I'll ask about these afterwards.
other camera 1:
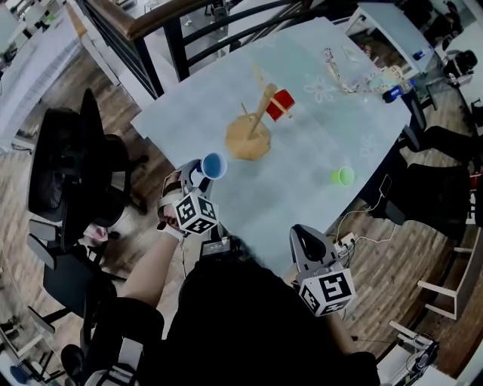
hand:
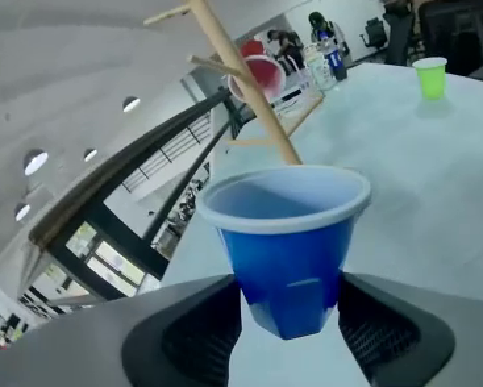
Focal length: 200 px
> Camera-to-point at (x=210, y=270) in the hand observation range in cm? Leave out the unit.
34.5
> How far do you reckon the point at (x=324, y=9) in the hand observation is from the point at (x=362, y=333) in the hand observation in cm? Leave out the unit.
624.0
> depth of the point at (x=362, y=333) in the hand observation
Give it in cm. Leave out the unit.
7.8
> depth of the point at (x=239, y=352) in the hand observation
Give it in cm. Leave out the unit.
20.2
